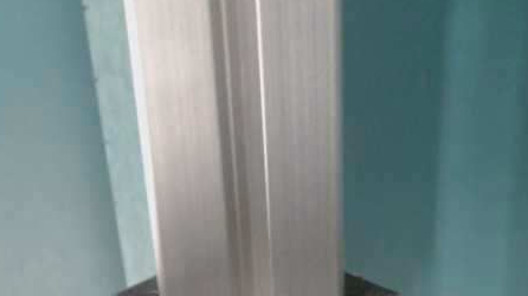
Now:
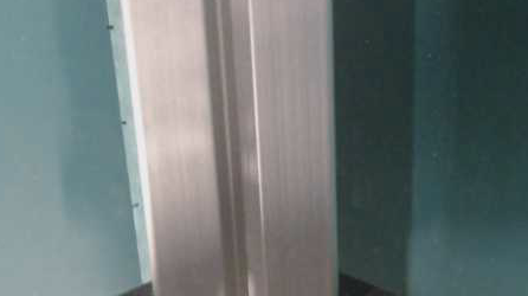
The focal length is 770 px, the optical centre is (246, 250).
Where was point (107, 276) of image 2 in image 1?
[85, 197]
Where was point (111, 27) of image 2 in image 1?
[86, 8]
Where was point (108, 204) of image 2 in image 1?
[85, 142]
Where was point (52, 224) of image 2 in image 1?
[43, 157]
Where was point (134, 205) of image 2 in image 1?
[105, 142]
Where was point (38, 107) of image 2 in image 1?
[31, 69]
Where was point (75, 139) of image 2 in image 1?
[59, 93]
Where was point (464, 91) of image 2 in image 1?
[346, 56]
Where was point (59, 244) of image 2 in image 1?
[49, 173]
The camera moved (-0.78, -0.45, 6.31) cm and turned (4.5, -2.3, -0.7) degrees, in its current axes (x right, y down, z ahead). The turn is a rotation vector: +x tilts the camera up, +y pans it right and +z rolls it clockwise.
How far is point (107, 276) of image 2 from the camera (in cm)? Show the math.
Same point in image 1: (85, 197)
Lens distortion: small
Without the rotation = (85, 197) rotated by (-4.5, 2.3, 0.7) degrees = (118, 256)
Parallax in y = 256 - 276 = -20 px
Pixels from centre = 256 - 250 = 6 px
Depth = (focal length * move down - pixels from centre * move ahead) / parallax = (770 * (-0.45) - 6 * 6.31) / (-20) = (-346.5 - 37.86) / (-20) = -384.36 / (-20) = 19.2 cm
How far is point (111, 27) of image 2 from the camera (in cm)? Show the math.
Same point in image 1: (86, 8)
Lens distortion: small
Without the rotation = (86, 8) rotated by (-4.5, 2.3, 0.7) degrees = (124, 73)
Parallax in y = 73 - 27 = 46 px
Pixels from centre = 73 - 250 = -177 px
Depth = (focal length * move down - pixels from centre * move ahead) / parallax = (770 * (-0.45) - (-177) * 6.31) / 46 = (-346.5 - (-1116.87)) / 46 = 770.37 / 46 = 16.7 cm
